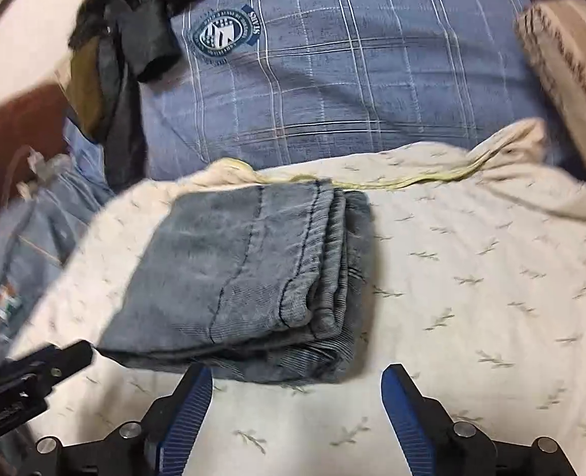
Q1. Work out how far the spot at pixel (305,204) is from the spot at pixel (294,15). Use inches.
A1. 16.5 inches

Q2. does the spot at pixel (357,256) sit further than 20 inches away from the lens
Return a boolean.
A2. false

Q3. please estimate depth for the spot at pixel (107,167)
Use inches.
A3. 24.2 inches

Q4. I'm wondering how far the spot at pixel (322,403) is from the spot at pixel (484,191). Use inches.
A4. 13.4 inches

